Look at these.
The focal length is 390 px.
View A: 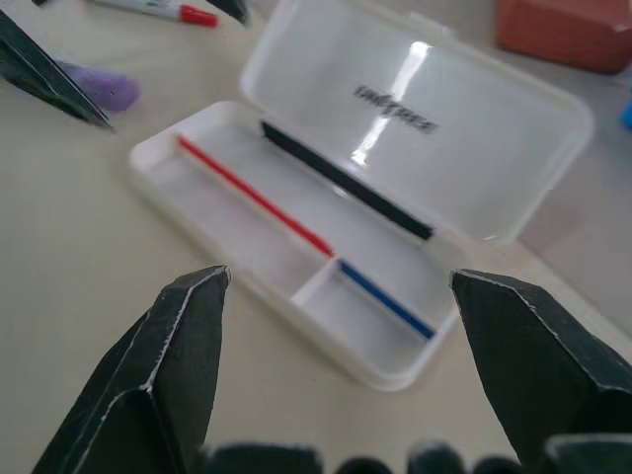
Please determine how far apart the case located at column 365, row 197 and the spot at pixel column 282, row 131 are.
6.6 cm
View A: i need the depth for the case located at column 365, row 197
22.2 cm
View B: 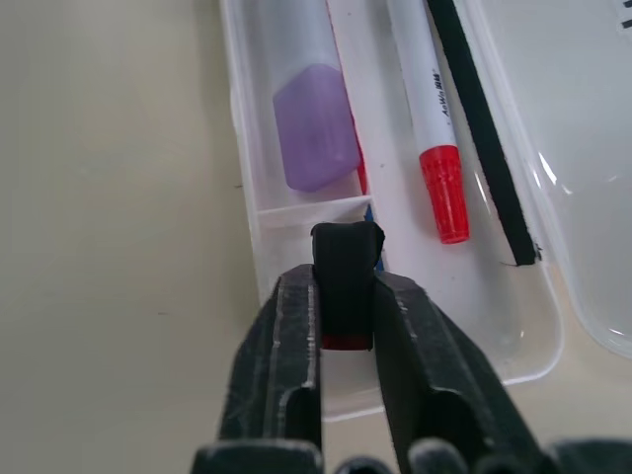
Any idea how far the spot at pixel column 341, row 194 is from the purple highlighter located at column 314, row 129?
2.3 cm
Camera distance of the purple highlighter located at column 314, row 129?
12.2 cm
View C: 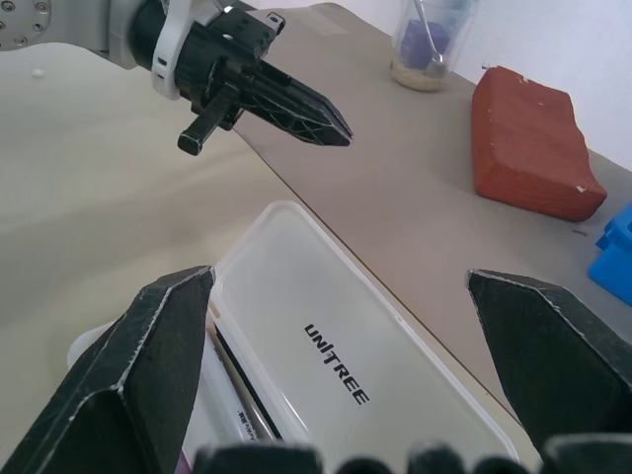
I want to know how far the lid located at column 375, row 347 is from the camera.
20.3 cm
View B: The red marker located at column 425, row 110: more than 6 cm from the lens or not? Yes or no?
yes
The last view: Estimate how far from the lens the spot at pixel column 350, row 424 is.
20.1 cm
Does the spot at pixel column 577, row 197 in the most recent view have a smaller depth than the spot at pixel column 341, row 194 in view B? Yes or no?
no
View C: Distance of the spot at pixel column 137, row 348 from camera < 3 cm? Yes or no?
no
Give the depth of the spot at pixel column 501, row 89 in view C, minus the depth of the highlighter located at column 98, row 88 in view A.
22.9 cm
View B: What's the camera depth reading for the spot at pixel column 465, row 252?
12.9 cm
